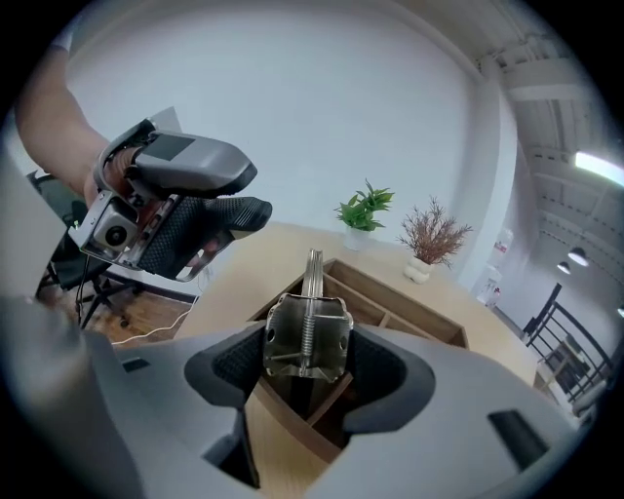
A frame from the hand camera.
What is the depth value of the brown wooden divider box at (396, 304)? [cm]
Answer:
16.3 centimeters
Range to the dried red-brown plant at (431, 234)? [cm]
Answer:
40.4 centimeters
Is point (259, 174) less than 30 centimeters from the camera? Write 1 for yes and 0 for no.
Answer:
0
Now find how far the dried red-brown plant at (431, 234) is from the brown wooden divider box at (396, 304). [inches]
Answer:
15.7 inches
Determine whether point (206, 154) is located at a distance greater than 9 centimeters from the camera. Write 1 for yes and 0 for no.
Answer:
0
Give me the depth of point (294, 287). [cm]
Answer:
15.2 centimeters
